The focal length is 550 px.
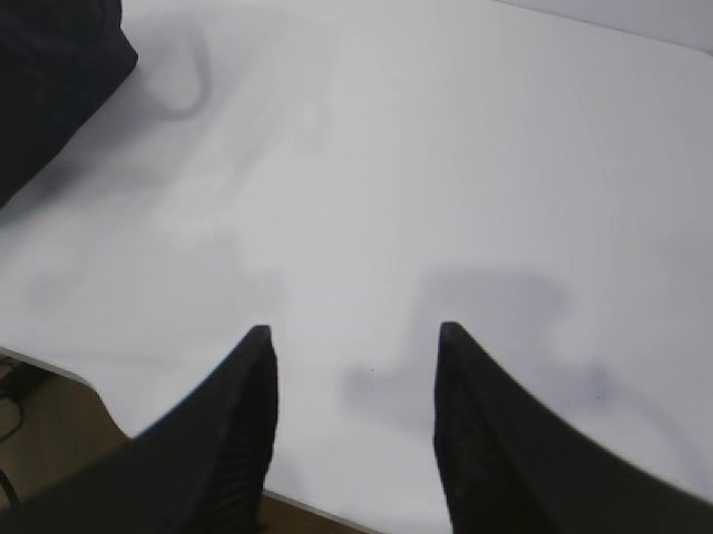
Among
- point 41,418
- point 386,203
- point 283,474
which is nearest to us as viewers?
point 283,474

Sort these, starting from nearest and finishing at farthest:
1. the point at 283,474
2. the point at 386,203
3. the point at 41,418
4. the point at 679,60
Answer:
the point at 283,474 < the point at 386,203 < the point at 679,60 < the point at 41,418

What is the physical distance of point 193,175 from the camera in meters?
0.451

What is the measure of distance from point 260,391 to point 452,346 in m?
0.037

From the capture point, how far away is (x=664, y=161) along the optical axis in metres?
0.503

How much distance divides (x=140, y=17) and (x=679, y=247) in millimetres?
553

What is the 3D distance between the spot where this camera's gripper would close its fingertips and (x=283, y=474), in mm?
232

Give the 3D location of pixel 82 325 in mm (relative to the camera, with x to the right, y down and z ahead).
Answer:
(-183, 52, 366)

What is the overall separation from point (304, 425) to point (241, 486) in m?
0.265

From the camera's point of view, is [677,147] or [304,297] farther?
[677,147]

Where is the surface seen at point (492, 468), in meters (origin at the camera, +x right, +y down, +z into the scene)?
(0.019, 0.031, 0.077)

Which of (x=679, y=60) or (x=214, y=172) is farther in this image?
(x=679, y=60)

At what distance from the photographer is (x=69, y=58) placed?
34.4 centimetres

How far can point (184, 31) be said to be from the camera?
56.3 cm

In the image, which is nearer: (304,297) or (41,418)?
(304,297)

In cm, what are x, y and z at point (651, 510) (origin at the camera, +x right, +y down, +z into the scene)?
(3.1, 2.8, 5.8)

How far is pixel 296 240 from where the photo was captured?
0.420 metres

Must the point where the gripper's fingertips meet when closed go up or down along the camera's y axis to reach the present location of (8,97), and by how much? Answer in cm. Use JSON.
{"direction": "up", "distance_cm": 12.3}

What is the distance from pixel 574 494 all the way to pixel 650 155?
1.703ft

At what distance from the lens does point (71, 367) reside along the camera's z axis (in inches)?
13.74

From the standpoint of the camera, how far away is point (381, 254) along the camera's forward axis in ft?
1.375

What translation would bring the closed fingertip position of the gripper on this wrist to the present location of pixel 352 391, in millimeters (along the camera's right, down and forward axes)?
(-3, 68, 233)

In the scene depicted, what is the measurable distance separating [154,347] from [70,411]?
76.5 centimetres

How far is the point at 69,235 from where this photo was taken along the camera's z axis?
1.335 feet

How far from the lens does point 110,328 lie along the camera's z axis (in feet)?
1.201

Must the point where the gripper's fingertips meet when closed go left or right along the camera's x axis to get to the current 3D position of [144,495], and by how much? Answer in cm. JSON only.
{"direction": "left", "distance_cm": 2.3}

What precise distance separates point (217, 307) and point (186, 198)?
0.105 metres
